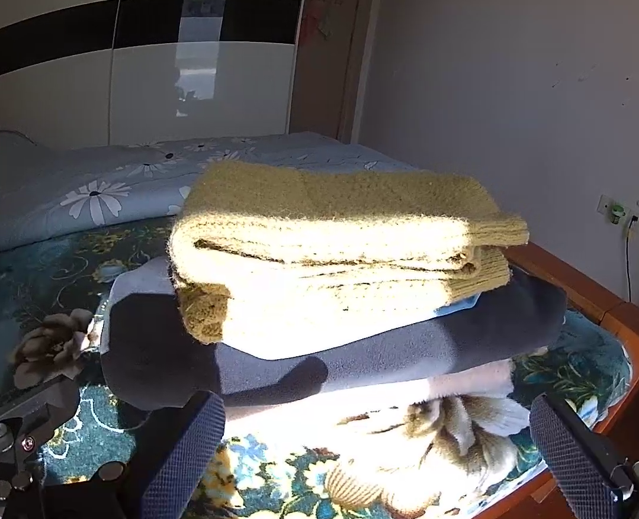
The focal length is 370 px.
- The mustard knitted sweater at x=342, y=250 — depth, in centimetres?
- It's about 23 cm away.
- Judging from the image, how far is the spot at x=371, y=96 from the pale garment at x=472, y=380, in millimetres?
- approx 3738 mm
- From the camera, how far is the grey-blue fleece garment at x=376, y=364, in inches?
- 11 in from the camera.
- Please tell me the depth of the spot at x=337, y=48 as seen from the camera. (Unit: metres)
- I'd estimate 3.54 m.
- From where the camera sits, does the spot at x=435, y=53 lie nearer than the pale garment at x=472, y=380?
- no
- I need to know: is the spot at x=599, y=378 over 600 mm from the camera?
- no
